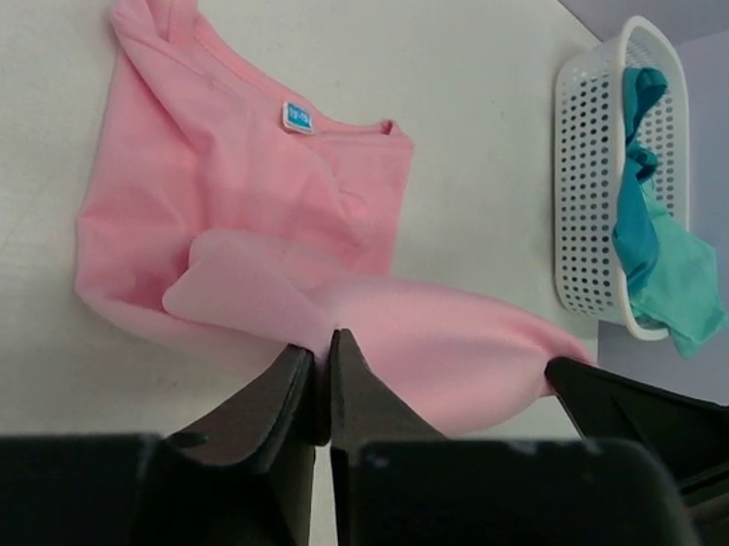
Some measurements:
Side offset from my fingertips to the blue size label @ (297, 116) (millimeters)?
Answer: left by 31
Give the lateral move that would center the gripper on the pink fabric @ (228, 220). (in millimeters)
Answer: left by 66
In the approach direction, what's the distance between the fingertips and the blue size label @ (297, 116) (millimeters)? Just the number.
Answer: 220
